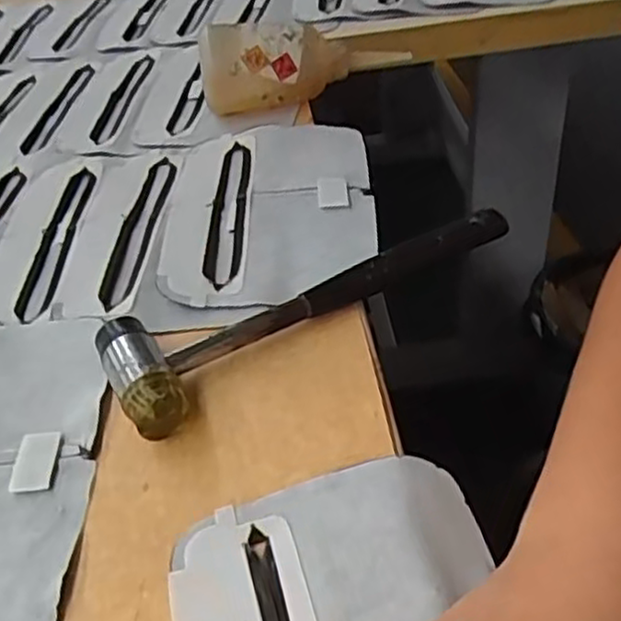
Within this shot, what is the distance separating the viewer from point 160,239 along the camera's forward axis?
449 mm

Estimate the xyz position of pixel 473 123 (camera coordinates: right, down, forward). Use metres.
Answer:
(0.198, -0.227, 0.894)

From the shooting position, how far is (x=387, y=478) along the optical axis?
1.026 feet

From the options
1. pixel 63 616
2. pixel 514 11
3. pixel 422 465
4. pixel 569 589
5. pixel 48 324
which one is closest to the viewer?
pixel 569 589

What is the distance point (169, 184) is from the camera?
0.505 meters

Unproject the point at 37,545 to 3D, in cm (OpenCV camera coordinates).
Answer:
(-11.6, 10.0, 30.8)

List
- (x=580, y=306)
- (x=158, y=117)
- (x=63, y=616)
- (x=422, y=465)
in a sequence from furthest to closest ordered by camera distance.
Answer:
(x=580, y=306) > (x=158, y=117) > (x=422, y=465) > (x=63, y=616)

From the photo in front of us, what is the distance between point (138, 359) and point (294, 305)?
8.6 cm

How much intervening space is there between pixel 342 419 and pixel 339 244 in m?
0.134

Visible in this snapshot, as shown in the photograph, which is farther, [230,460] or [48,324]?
[48,324]

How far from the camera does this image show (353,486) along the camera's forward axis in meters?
0.312

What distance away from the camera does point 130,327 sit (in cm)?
37.3

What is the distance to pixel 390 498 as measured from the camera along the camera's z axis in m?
0.305

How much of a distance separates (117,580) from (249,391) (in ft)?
0.349

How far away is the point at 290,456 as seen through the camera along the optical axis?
0.329 metres

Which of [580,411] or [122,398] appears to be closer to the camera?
[580,411]

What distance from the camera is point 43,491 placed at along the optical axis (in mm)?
328

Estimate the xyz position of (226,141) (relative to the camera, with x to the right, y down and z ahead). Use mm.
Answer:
(-62, -125, 538)

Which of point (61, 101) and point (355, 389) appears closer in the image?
point (355, 389)

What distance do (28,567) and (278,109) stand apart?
384mm

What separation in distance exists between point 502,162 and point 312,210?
58.1 cm

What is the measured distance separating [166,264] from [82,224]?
0.081 meters

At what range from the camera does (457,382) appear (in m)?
1.144
